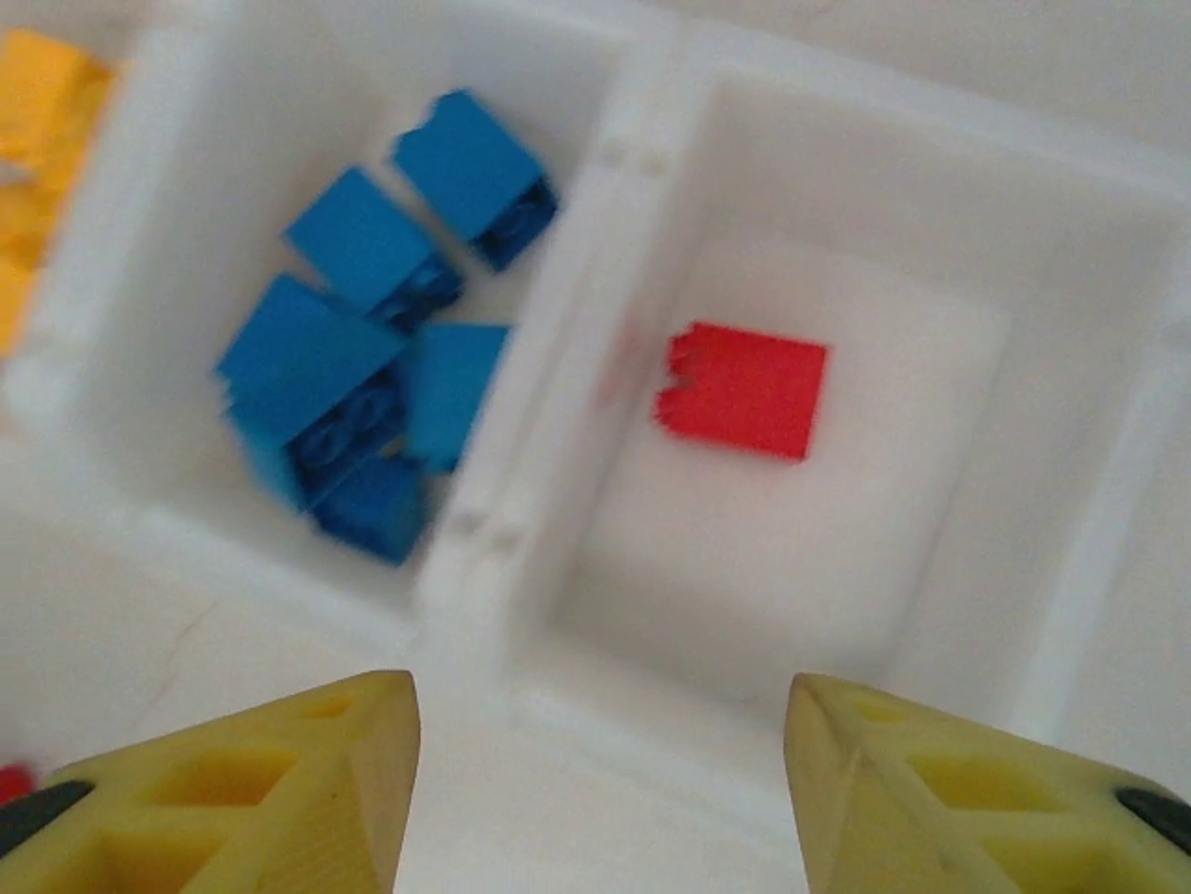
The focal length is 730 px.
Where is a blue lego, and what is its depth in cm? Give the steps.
Location: (469, 168)
Opposite edges: (424, 125), (535, 236)
Span in the image = sqrt((535 - 424)^2 + (236 - 125)^2) = 157 px
Actual span: about 4.6 cm
Distance from the camera = focal length * actual span / span in the image = 730 * 4.6 / 157 = 21.4 cm
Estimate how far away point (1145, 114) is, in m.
0.218
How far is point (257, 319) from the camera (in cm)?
22.0
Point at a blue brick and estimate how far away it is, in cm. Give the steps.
Location: (456, 354)
Opposite edges: (416, 459), (466, 324)
Span in the image = sqrt((466 - 416)^2 + (459 - 324)^2) = 144 px
Actual span: about 4.1 cm
Distance from the camera = focal length * actual span / span in the image = 730 * 4.1 / 144 = 20.8 cm
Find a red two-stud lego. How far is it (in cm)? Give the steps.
Location: (747, 386)
Opposite edges: (673, 375), (815, 404)
Span in the image = sqrt((815 - 673)^2 + (404 - 375)^2) = 145 px
Actual span: about 3.9 cm
Distance from the camera = focal length * actual span / span in the image = 730 * 3.9 / 145 = 19.6 cm
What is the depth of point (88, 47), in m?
0.276
